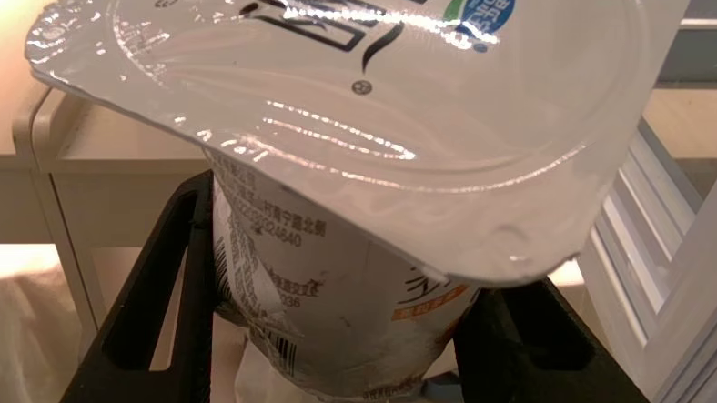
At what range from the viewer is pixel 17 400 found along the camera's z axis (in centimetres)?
71.2

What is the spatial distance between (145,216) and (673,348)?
15.26 inches

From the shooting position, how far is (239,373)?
82.5 cm

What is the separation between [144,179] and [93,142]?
5.4cm

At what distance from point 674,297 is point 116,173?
0.38m

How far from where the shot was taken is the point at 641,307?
29.5cm

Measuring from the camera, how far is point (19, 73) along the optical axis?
545 millimetres

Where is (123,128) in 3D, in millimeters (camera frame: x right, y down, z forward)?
(-198, -61, 478)

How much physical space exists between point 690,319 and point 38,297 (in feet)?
2.32

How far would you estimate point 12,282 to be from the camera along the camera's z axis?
693 mm

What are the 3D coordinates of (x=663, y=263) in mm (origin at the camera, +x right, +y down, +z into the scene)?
(142, 30, 300)

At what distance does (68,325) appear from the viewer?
0.72 meters

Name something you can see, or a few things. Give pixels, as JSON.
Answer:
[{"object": "cup", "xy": [320, 293]}]

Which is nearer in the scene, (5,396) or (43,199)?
(43,199)

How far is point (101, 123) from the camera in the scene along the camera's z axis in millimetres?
483

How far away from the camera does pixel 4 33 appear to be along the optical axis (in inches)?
24.40
